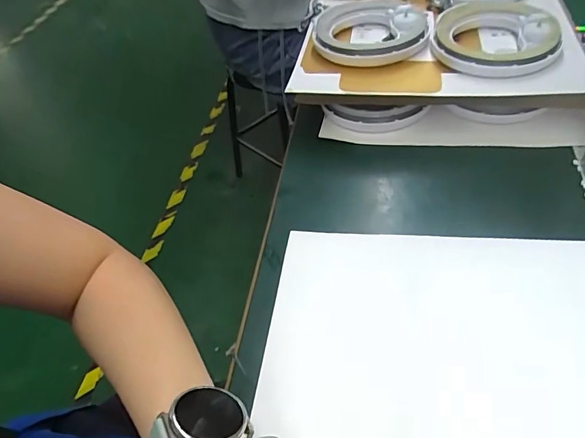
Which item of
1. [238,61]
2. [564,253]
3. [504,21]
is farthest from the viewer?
[238,61]

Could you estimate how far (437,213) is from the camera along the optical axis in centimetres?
39.8

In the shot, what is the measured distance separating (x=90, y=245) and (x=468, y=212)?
31.4 centimetres

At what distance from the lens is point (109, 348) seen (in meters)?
0.282

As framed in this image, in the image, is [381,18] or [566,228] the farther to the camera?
[381,18]

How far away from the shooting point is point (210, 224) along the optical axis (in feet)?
5.112

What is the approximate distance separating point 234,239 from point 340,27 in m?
0.994

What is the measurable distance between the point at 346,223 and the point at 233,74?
1.023 meters

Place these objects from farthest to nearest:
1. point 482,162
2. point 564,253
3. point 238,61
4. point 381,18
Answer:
point 238,61 → point 381,18 → point 482,162 → point 564,253

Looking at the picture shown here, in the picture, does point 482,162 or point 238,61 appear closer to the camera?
point 482,162

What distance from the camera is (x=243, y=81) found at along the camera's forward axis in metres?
1.270

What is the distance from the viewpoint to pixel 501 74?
430 millimetres

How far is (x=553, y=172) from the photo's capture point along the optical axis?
0.406 m

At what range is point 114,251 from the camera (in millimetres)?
321

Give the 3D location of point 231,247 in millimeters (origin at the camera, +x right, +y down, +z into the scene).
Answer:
(-198, 99, 1441)

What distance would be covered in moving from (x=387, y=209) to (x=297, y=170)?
108 millimetres

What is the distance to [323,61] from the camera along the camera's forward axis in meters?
0.504

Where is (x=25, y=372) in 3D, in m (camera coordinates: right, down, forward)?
(-0.703, 0.410, 1.148)

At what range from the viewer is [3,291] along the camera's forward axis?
0.278 meters

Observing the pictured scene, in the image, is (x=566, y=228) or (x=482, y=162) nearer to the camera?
(x=566, y=228)

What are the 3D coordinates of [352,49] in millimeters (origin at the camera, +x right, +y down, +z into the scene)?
(65, -177, 468)

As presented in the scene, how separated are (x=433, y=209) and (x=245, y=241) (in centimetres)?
107.0

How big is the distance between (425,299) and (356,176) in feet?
0.475
